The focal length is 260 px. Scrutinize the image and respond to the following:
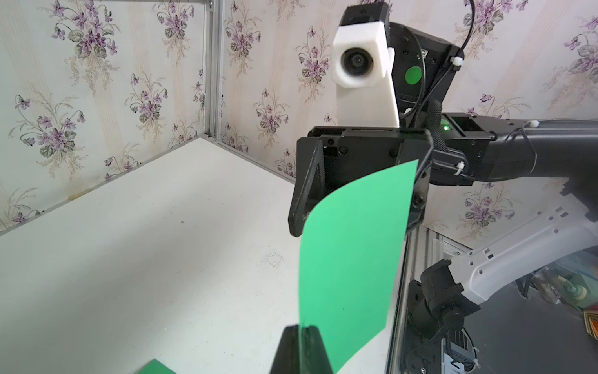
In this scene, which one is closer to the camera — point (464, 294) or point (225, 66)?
point (464, 294)

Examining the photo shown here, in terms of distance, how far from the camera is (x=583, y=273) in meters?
0.70

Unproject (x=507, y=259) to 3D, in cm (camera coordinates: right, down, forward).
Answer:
(32.3, 10.6, 39.9)

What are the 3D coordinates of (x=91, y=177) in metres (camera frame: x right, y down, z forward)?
(-0.488, -0.022, 0.630)

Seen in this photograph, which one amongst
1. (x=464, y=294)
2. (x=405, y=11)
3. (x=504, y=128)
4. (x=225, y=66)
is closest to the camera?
(x=504, y=128)

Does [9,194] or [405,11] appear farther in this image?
[405,11]

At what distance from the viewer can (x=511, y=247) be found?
39.9cm

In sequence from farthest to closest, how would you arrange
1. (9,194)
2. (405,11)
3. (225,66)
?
(225,66)
(405,11)
(9,194)

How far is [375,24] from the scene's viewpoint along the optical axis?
174 mm

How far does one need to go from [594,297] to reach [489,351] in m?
0.39

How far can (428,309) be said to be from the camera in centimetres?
48.4

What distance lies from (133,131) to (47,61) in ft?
0.74

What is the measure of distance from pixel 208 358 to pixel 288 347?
0.41 m

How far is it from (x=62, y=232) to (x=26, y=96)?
0.772 feet

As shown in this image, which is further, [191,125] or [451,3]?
[191,125]

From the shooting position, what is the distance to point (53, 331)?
1.286 feet

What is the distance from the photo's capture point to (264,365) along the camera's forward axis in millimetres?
419

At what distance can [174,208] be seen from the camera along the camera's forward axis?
619mm

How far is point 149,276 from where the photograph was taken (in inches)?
19.16

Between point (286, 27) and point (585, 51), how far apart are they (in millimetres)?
640

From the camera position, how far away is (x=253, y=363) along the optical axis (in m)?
0.42

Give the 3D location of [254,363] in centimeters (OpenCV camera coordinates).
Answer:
(-7.0, 26.2, 41.9)

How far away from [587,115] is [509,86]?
153 millimetres
